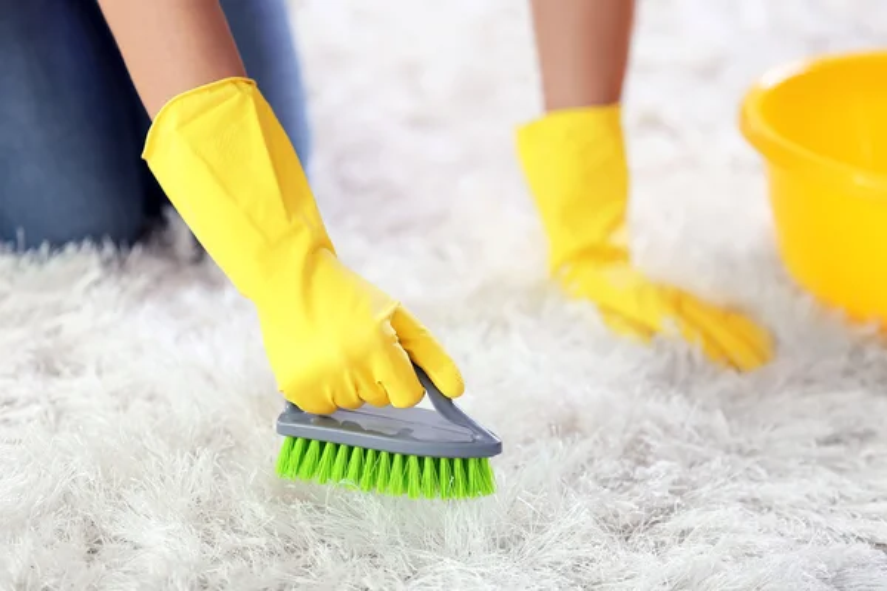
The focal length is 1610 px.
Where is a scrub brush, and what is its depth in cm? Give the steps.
Position in the image: (392, 449)
Edge pixels: (286, 443), (498, 452)
Size in pixels = sqrt((498 - 286)^2 + (452 - 443)^2) = 212 px
Actual size ≈ 14.3 cm
Depth = focal length * actual size / size in pixels = 1610 * 14.3 / 212 = 108.6 cm
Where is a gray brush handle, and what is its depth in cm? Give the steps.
Position in the image: (436, 402)
Edge pixels: (287, 401), (494, 439)
Size in pixels = sqrt((494 - 287)^2 + (439 - 401)^2) = 210 px
Actual size ≈ 14.0 cm
Depth = focal length * actual size / size in pixels = 1610 * 14.0 / 210 = 107.3 cm
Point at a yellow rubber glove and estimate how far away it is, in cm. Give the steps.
Position in the image: (286, 256)
Edge pixels: (176, 96), (398, 407)
Size in pixels = sqrt((398 - 176)^2 + (407 - 96)^2) = 382 px
Actual size ≈ 25.6 cm
Depth = focal length * actual size / size in pixels = 1610 * 25.6 / 382 = 107.9 cm
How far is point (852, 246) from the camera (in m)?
1.34
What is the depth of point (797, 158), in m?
1.32
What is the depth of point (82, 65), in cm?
142.2
